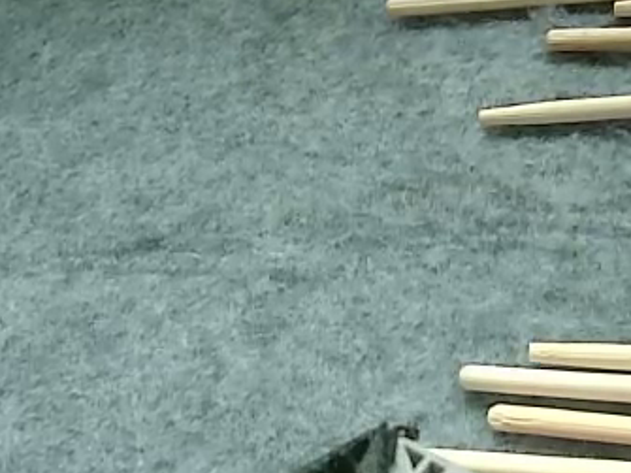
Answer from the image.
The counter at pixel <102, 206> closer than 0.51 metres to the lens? Yes
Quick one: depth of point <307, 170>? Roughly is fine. 0.23 metres
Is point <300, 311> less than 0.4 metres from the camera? Yes
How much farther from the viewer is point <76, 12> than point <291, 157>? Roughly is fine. 0.07 metres
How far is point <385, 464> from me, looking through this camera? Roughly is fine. 0.13 metres
